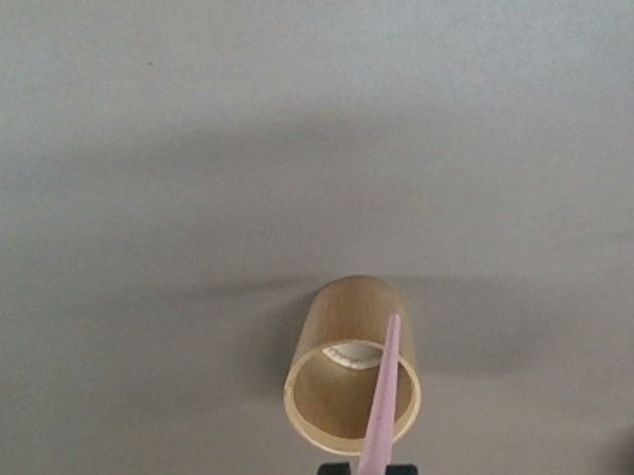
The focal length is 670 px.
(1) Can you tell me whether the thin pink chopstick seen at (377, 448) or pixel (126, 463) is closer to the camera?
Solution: the thin pink chopstick seen at (377, 448)
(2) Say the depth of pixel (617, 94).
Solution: 18.2 inches
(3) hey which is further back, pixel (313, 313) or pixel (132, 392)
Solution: pixel (132, 392)
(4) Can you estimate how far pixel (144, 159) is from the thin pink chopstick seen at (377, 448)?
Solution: 15.0 inches
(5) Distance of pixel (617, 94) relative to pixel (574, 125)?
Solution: 1.5 inches
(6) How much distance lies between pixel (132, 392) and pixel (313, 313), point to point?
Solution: 7.1 inches
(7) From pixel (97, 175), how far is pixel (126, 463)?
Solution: 9.4 inches
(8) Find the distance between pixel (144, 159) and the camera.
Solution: 20.0 inches
